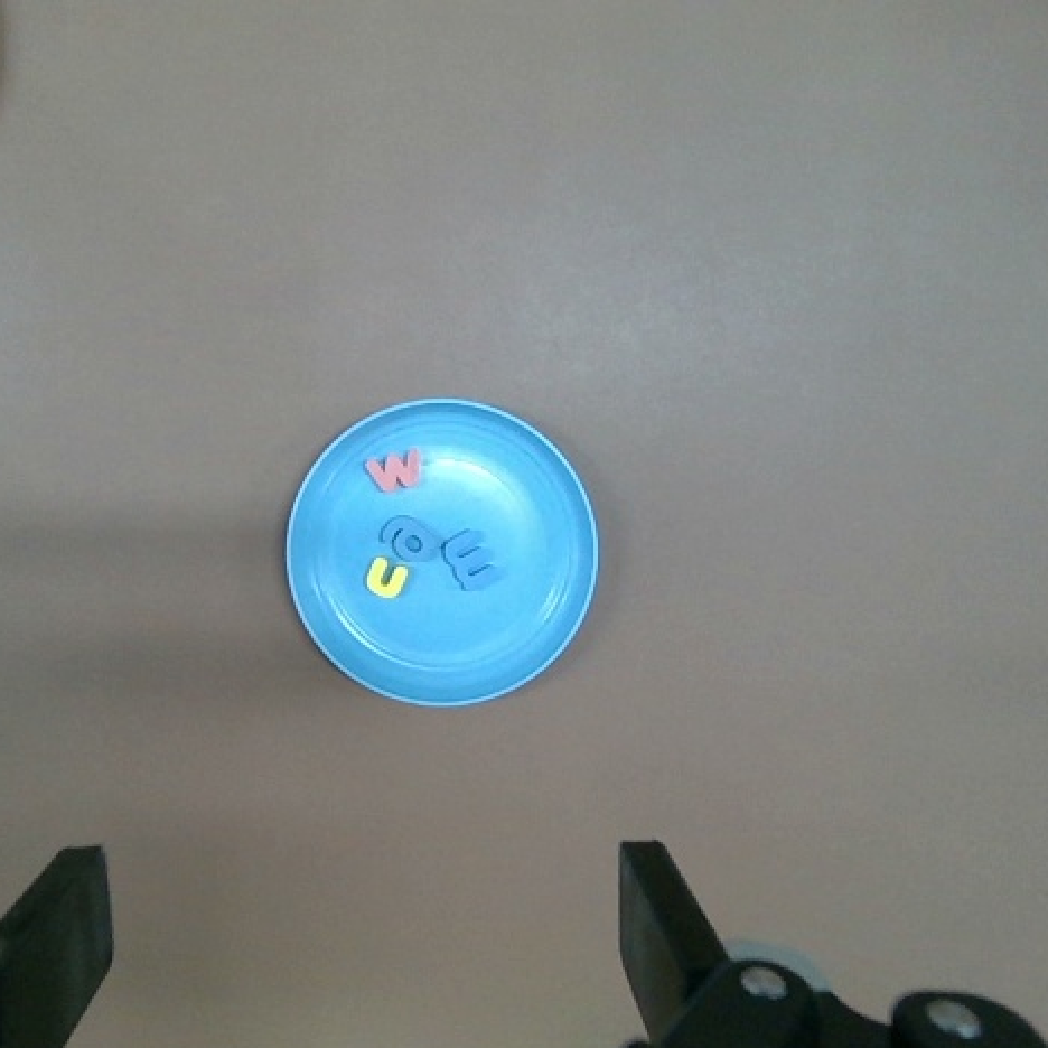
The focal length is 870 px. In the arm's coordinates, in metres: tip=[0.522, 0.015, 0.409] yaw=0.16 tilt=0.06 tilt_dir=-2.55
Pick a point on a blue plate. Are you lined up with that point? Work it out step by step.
Blue plate: at (442, 549)
Where the gripper would land: (436, 542)
Error right in the image ~ 0.003 m
Error up in the image ~ -0.005 m
Image right, in the arm's axes = (cos(yaw), sin(yaw)) = (cos(0.16), sin(0.16)) = (0.987, 0.159)
Image up, in the arm's axes = (-sin(yaw), cos(yaw)) = (-0.159, 0.987)
Move = error right * image right + error up * image up = 0.003 * (0.987, 0.159) + (-0.005) * (-0.159, 0.987) = (0.004, -0.004) m
Target = tip + move = (0.522, 0.015) + (0.004, -0.004) = (0.526, 0.011) m
Distance to move = sqrt(0.004**2 + (-0.004)**2) = 0.006 m
Lined up (within 0.02 m)? 0.006 < 0.02, so yes
